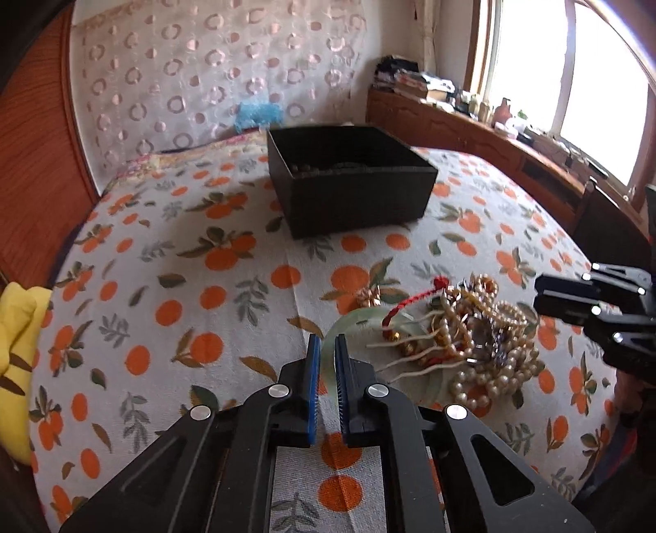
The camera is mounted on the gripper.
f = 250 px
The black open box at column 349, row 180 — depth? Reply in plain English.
Seen from the camera, the black open box at column 349, row 180 lies at a depth of 16.9 cm.
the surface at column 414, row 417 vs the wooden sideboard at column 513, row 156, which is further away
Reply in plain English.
Of the surface at column 414, row 417 and the wooden sideboard at column 513, row 156, the one with the larger depth is the wooden sideboard at column 513, row 156.
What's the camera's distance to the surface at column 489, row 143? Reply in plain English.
The distance from the camera to the surface at column 489, row 143 comes out to 102.7 cm.
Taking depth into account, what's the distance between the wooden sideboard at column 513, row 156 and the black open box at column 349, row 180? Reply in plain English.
A straight line from the wooden sideboard at column 513, row 156 to the black open box at column 349, row 180 would be 133.2 cm long.
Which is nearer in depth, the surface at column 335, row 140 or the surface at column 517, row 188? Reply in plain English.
Looking at the surface at column 335, row 140 and the surface at column 517, row 188, the camera sits closer to the surface at column 335, row 140.
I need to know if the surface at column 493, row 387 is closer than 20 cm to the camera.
yes
